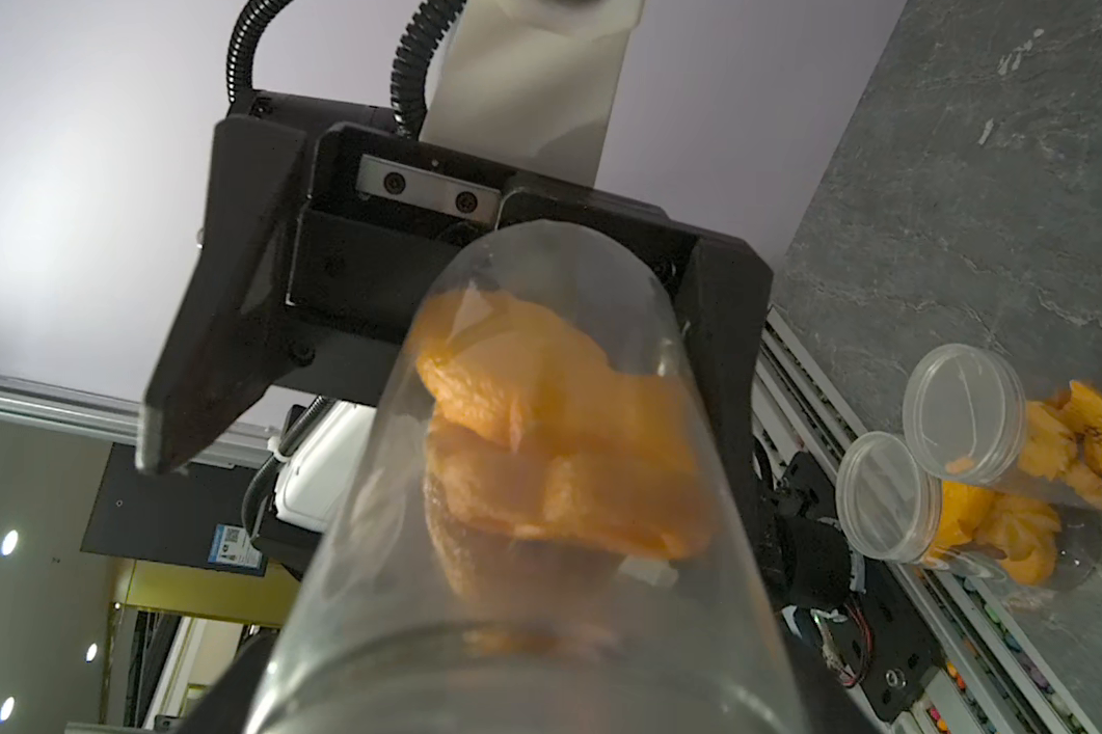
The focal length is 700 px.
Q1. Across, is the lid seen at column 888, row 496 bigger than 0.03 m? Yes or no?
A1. Yes

